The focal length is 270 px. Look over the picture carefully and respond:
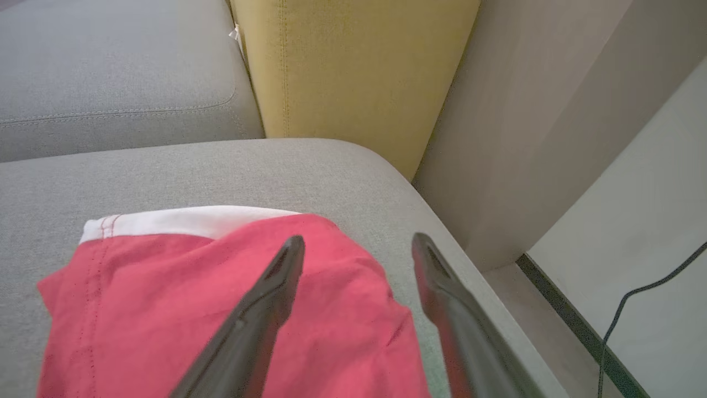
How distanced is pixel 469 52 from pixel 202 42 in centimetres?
54.3

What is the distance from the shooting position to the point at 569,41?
315 mm

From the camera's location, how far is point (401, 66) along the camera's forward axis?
0.39 metres

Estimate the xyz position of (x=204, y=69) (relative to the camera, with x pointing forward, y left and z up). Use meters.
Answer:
(0.481, 0.269, 0.272)

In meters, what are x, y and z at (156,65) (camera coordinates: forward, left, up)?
(0.454, 0.339, 0.268)

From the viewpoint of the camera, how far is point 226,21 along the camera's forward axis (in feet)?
2.38

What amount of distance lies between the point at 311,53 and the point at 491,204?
369mm

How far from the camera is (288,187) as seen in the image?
25.6cm

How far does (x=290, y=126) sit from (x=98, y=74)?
30.4 centimetres

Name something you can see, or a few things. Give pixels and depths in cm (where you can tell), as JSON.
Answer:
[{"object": "garment", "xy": [193, 310]}, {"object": "yellow backrest", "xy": [354, 66], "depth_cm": 36.7}, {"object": "black cable", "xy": [625, 297]}, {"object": "grey cushion", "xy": [165, 171], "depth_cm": 24.9}]

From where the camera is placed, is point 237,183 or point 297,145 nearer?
point 237,183

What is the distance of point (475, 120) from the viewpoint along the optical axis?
468 millimetres

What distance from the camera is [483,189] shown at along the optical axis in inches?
18.91

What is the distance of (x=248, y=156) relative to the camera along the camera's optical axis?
0.944ft

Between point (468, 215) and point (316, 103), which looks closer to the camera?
point (316, 103)

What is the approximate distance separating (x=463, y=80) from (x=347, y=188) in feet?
1.16

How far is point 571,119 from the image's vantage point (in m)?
0.36

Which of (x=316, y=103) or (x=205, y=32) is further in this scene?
(x=205, y=32)
